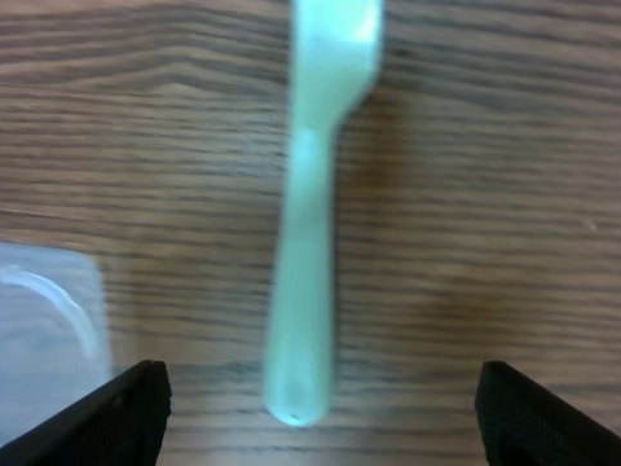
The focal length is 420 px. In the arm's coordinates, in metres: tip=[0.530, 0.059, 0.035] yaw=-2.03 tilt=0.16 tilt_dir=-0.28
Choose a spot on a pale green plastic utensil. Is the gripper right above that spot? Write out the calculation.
Pale green plastic utensil: pixel (335, 25)
Going straight down, the gripper lands at: (319, 312)
Offset right in the image ≈ 0.003 m
Offset up in the image ≈ 0.081 m
Image right, in the arm's axes = (cos(yaw), sin(yaw)) = (cos(-2.03), sin(-2.03)) = (-0.443, -0.896)
Image up, in the arm's axes = (-sin(yaw), cos(yaw)) = (0.896, -0.443)
Move = offset right · image right + offset up · image up = 0.003 · (-0.443, -0.896) + 0.081 · (0.896, -0.443) = (0.071, -0.039) m
New position = tip + move = (0.530, 0.059) + (0.071, -0.039) = (0.601, 0.020) m
Length of the move = √(0.071² + (-0.039)²) = 0.081 m
Lined up (within 0.02 m)? 0.081 ≥ 0.02, so no
